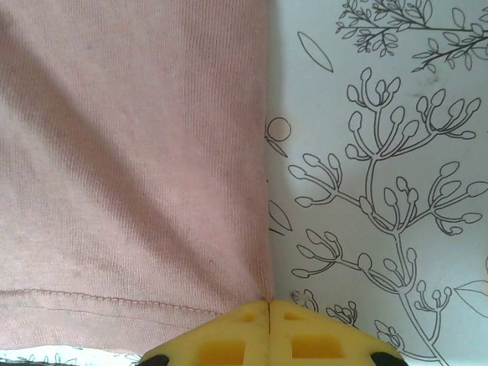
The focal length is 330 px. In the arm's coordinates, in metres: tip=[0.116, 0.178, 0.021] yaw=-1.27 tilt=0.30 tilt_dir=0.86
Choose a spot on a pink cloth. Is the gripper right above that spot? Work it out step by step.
Pink cloth: at (130, 202)
Spot straight below the gripper: (274, 295)
Offset right in the image ≈ -0.043 m
Offset up in the image ≈ 0.031 m
Image right, in the arm's axes = (cos(yaw), sin(yaw)) = (cos(-1.27), sin(-1.27)) = (0.296, -0.955)
Image up, in the arm's axes = (-sin(yaw), cos(yaw)) = (0.955, 0.296)
Move = offset right · image right + offset up · image up = -0.043 · (0.296, -0.955) + 0.031 · (0.955, 0.296) = (0.017, 0.050) m
Target = tip + move = (0.116, 0.178) + (0.017, 0.050) = (0.133, 0.228) m
Distance to move = √(0.017² + 0.050²) = 0.053 m
Lined up (within 0.02 m)? 0.053 ≥ 0.02, so no
